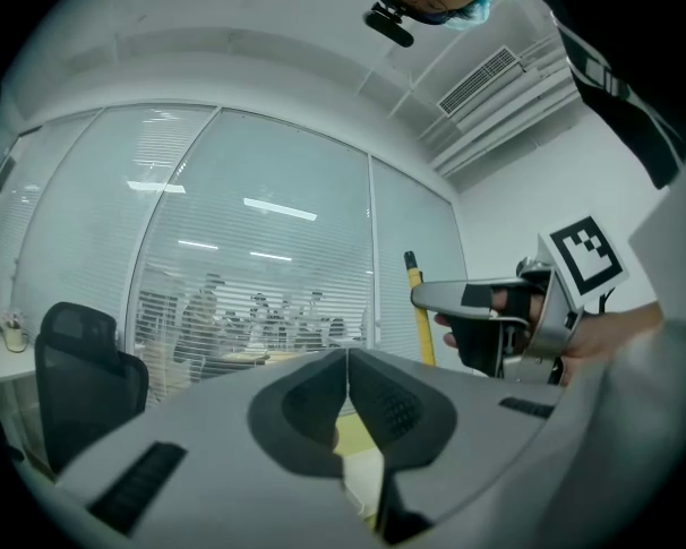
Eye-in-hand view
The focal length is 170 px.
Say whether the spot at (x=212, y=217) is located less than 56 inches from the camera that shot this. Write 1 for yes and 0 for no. 1
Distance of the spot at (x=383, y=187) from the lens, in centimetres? Close to 108.5 centimetres.
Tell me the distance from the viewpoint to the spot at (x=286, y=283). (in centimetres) Roughly 68.4 centimetres.
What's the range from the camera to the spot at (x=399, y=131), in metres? I'd estimate 1.451 metres.
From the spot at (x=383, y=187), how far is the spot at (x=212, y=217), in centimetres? My estimate is 103.2 centimetres.
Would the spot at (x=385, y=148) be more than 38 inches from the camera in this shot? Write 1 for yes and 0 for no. 1
